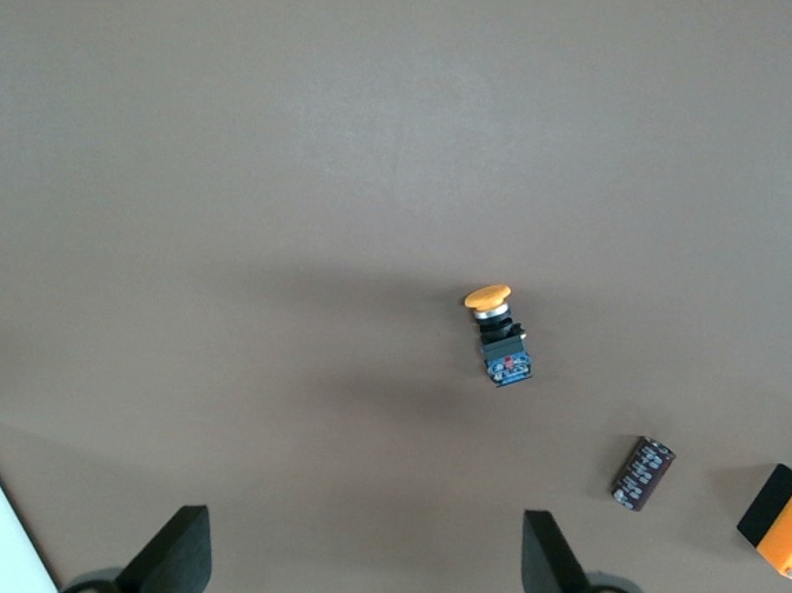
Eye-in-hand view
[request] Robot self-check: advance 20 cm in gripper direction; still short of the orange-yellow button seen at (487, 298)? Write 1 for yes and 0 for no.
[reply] 1
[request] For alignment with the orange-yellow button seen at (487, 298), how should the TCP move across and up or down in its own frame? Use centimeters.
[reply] 7.9 right / 5.3 up
